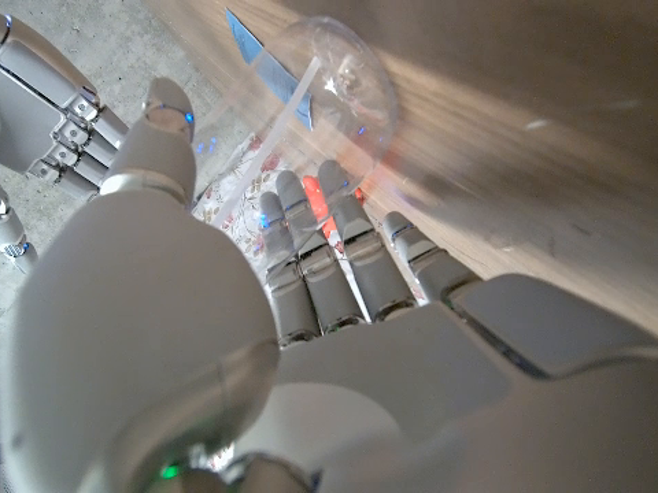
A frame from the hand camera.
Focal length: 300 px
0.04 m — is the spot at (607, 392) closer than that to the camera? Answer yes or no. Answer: no
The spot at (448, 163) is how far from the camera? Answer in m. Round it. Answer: around 0.12 m
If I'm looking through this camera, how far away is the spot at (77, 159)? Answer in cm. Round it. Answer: around 23 cm
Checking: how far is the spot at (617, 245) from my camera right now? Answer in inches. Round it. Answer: around 4 in
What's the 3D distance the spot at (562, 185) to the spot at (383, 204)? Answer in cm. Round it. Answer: around 17 cm
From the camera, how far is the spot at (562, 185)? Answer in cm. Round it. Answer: around 9 cm
